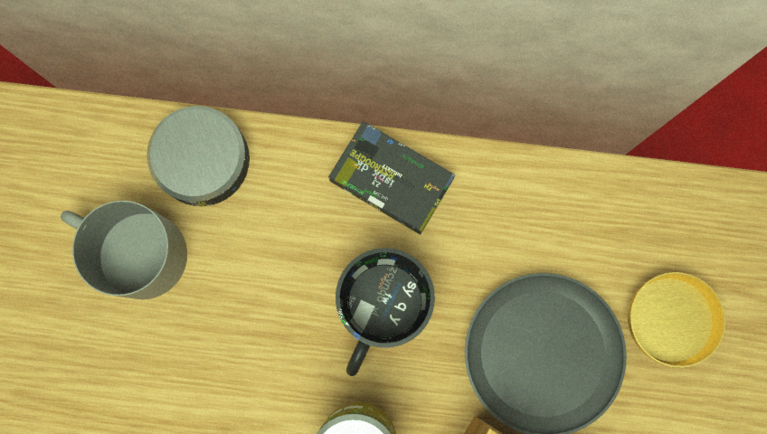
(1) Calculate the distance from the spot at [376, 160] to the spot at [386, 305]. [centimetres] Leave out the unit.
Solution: 12.7
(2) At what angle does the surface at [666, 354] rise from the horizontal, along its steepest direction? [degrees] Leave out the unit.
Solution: 0
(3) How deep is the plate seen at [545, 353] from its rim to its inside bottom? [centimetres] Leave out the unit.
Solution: 1.1
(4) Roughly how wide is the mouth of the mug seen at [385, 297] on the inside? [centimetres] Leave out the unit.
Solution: 7.2
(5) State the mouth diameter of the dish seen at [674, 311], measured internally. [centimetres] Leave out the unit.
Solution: 7.8
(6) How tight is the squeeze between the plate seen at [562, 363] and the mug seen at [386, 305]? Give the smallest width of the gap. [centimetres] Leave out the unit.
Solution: 3.9
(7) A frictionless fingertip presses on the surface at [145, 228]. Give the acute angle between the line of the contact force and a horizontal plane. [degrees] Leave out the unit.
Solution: 90
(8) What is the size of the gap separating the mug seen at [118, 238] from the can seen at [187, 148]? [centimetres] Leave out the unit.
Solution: 1.9
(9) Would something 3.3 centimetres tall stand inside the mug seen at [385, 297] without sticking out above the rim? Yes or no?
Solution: yes
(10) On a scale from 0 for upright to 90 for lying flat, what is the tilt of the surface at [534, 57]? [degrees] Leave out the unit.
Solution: 0
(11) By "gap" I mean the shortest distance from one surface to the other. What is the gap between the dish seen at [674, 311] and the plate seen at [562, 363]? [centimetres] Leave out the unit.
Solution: 0.6
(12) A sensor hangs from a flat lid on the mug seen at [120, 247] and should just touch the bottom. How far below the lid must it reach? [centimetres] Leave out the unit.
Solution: 6.5
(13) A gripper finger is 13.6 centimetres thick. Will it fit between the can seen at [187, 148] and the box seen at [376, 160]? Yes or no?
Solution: no
